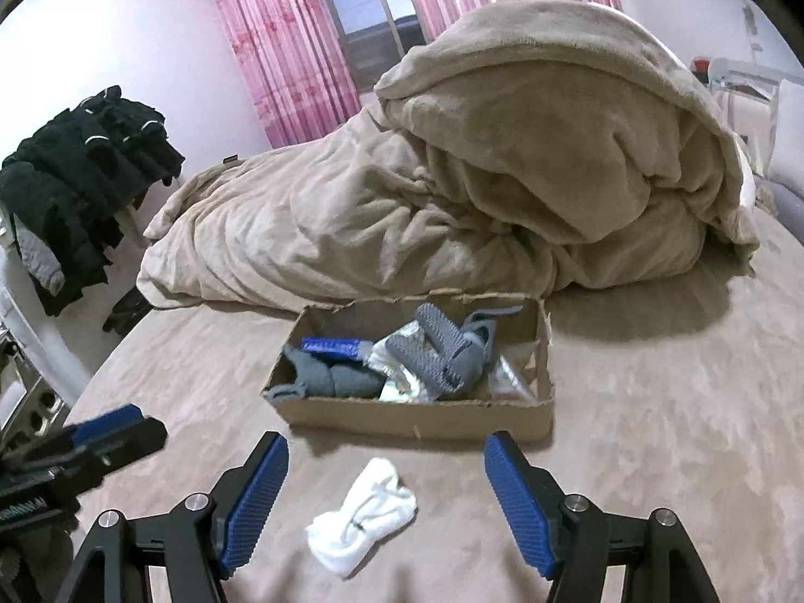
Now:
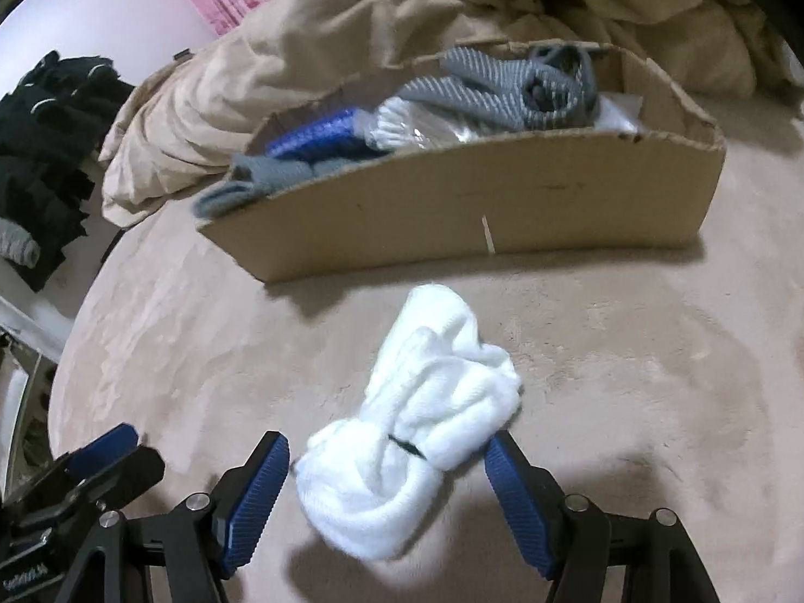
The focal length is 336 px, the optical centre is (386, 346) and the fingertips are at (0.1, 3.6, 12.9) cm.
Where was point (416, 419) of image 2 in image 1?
[363, 515]
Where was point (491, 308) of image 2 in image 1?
[411, 469]
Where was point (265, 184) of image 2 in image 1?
[305, 389]
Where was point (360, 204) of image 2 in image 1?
[353, 412]
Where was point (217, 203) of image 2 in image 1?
[280, 399]
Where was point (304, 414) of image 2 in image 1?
[308, 507]
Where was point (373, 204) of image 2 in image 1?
[359, 413]
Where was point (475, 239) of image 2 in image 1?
[410, 432]
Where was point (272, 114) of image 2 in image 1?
[307, 307]
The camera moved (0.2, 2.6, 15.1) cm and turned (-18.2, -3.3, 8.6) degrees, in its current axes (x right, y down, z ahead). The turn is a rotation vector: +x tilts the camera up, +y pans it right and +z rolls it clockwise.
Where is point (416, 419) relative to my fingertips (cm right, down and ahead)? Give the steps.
Match in image 1: (363, 515)
Lens distortion: too large to triangulate
Estimated depth ≈ 10.0 cm
Right of the camera = (x - centre x) · depth / focal length = (416 - 386) · 10.0 / 336 = 0.9 cm
Down from the camera = (y - centre y) · depth / focal length = (419 - 346) · 10.0 / 336 = 2.2 cm
From the fingertips = (right, down, depth) - fingertips = (0.9, 2.2, 10.0) - (0.1, 3.6, 12.9) = (0.8, -1.4, -2.9) cm
Between the fingers? no
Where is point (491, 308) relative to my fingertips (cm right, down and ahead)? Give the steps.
Match in image 1: (411, 469)
Lens distortion: small
Corrected for the turn = (411, 469) rotated by (18.2, 3.3, -8.6) degrees = (438, 352)
Disparity in x = 438 - 491 = -53 px
Pixels from centre = 438 - 386 = 52 px
Depth = (focal length · move right - pixels from centre · move ahead) / disparity = (336 · 0.2 - 52 · 15.1) / (-53) = (67.2 - 785.2) / (-53) = -718 / (-53) = 13.5 cm
Right of the camera ≈ 4.4 cm
Down from the camera ≈ -1.6 cm
From the fingertips = (right, down, depth) - fingertips = (4.4, -1.6, 13.5) - (0.1, 3.6, 12.9) = (4.3, -5.2, 0.6) cm
Between the fingers? no
